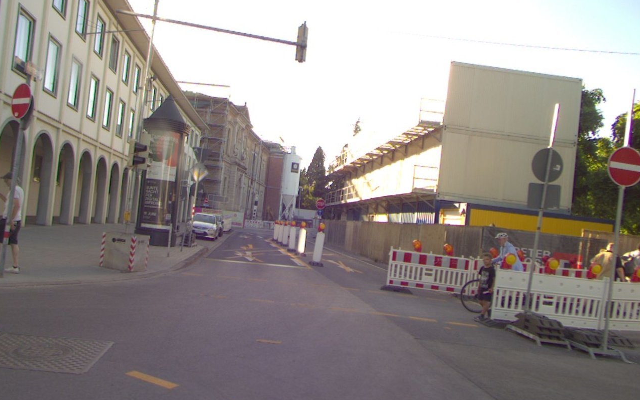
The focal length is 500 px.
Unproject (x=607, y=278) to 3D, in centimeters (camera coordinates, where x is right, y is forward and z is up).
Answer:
(544, 978, -143)

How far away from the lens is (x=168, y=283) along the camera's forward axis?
31.0 feet

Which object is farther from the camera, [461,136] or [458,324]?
[461,136]

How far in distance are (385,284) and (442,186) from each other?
882 cm

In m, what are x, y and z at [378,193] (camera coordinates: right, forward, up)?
(3.13, 27.33, 0.34)

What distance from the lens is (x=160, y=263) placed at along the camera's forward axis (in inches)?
484

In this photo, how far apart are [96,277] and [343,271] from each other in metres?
9.52

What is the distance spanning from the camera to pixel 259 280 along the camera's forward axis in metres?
11.6

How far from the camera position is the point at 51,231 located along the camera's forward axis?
17.4 metres

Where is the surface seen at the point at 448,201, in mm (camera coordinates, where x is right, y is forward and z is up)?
(6095, 24217, -73)

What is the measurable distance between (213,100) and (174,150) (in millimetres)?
61233

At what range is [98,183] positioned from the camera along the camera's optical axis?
2807 cm

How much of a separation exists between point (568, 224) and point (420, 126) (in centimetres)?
707

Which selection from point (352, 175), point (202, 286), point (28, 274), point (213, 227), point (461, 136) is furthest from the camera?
point (352, 175)

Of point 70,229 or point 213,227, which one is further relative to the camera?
point 213,227

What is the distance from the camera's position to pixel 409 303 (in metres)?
10.8

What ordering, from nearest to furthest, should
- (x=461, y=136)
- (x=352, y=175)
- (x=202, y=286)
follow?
(x=202, y=286) → (x=461, y=136) → (x=352, y=175)

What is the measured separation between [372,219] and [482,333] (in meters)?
24.9

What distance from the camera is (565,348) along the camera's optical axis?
814 centimetres

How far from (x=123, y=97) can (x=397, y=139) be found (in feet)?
55.0

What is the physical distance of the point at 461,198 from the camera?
857 inches

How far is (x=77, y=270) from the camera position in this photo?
9576mm

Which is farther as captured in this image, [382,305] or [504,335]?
[382,305]
